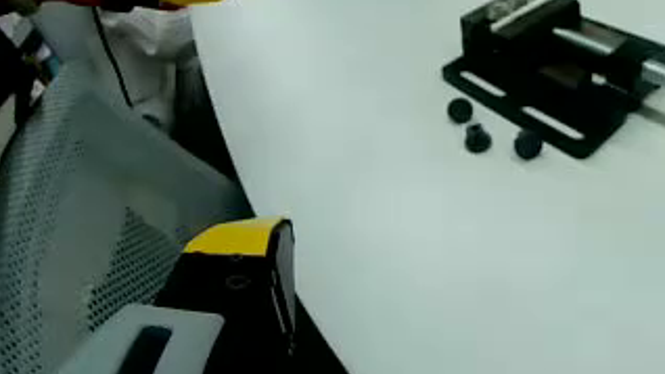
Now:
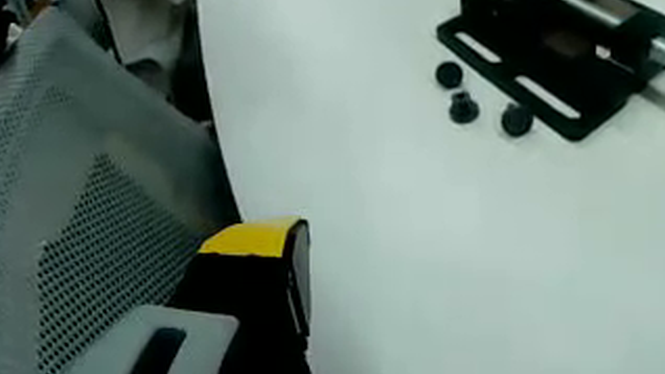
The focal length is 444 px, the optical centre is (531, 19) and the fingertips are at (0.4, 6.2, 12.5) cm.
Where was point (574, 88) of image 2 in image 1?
[576, 113]
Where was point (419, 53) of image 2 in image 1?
[426, 93]
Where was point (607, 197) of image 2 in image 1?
[616, 205]
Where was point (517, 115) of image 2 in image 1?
[527, 141]
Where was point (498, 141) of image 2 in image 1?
[511, 165]
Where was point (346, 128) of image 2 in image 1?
[366, 166]
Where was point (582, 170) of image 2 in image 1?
[590, 186]
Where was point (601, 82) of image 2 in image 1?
[600, 105]
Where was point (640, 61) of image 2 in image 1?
[634, 83]
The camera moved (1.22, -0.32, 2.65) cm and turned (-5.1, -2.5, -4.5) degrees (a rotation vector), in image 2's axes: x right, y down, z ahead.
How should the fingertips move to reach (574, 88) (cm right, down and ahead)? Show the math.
Match in image 1: (576, 113)
Lens distortion: small
With the camera's turn undone = (576, 113) rotated by (5.1, 2.5, 4.5) degrees = (589, 77)
Parallax in x = 589 - 574 = 15 px
Pixels from centre = 589 - 531 = 58 px
Depth = (focal length * move right - pixels from centre * move ahead) / parallax = (444 * 1.22 - 58 * 2.65) / 15 = (541.68 - 153.7) / 15 = 387.98 / 15 = 25.9 cm
Right of the camera = (x - centre x) * depth / focal length = (574 - 531) * 25.9 / 444 = 2.5 cm
Down from the camera = (y - centre y) * depth / focal length = (88 - 19) * 25.9 / 444 = 4.0 cm
Offset = (right, down, depth) - fingertips = (2.5, 4.0, 25.9) - (0.4, 6.2, 12.5) = (2.1, -2.2, 13.4) cm
Would the fingertips close on that exact spot? no
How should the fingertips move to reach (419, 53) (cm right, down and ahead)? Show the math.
Match in image 1: (426, 93)
Lens distortion: small
With the camera's turn undone = (426, 93) rotated by (5.1, 2.5, 4.5) degrees = (443, 45)
Parallax in x = 443 - 419 = 24 px
Pixels from centre = 443 - 531 = -88 px
Depth = (focal length * move right - pixels from centre * move ahead) / parallax = (444 * 1.22 - (-88) * 2.65) / 24 = (541.68 - (-233.2)) / 24 = 774.88 / 24 = 32.3 cm
Right of the camera: about -8.4 cm
Down from the camera: about 2.5 cm
Offset = (right, down, depth) - fingertips = (-8.4, 2.5, 32.3) - (0.4, 6.2, 12.5) = (-8.8, -3.7, 19.8) cm
Would the fingertips close on that exact spot? no
